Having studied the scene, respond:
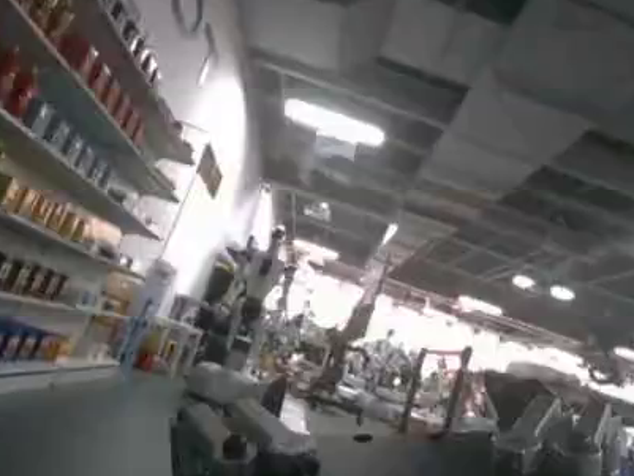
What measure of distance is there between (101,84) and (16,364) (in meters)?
1.558

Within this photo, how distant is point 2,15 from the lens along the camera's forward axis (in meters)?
1.878

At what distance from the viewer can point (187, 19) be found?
4.194 metres

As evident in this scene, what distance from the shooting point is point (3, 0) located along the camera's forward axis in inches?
71.29

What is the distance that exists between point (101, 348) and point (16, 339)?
158.9cm

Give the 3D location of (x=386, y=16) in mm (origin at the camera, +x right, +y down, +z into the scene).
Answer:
(617, -1928, 4621)

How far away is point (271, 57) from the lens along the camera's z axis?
19.746 feet

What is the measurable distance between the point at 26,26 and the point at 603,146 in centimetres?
478.5

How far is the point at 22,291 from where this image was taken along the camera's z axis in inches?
110.16

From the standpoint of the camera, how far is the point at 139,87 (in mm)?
3244

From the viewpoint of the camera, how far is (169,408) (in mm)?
3888

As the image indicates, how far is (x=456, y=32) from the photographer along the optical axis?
4465 mm

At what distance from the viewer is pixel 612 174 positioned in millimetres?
4821

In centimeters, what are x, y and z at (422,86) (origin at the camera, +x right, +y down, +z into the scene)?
(115.0, -162.8, 563.3)

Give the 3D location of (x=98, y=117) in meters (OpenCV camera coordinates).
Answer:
(-1.093, -0.602, 2.782)
